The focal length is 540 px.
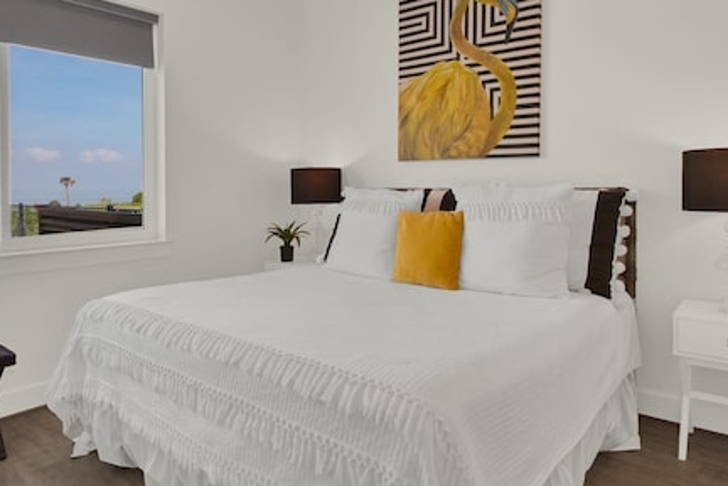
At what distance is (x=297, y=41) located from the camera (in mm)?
4255

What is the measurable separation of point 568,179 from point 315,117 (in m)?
2.05

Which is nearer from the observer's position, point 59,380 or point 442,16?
point 59,380

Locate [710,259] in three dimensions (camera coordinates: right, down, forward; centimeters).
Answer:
(167, 7, 264)

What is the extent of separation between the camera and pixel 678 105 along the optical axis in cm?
265

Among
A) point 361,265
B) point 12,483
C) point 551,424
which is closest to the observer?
point 551,424

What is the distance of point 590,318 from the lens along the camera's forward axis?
2.25 meters

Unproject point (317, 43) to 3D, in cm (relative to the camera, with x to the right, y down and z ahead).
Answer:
(-37, -160, 415)

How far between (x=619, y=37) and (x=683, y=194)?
0.99 meters

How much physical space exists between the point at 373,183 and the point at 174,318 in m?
2.17

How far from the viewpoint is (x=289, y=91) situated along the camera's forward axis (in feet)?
13.9

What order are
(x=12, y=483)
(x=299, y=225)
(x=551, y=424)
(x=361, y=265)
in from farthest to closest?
(x=299, y=225), (x=361, y=265), (x=12, y=483), (x=551, y=424)

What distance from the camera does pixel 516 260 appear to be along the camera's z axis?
8.21 ft

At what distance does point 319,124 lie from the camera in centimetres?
419

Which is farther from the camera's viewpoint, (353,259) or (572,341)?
(353,259)

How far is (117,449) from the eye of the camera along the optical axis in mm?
2244

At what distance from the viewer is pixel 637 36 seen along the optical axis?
2.74 metres

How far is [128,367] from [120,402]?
6.5 inches

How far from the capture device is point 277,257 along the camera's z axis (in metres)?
4.22

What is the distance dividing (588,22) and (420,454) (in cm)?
257

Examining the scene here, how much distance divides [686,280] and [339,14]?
2.92m

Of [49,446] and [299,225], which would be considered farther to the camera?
[299,225]

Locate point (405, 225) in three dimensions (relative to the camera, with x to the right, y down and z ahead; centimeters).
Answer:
(22, -10, 284)
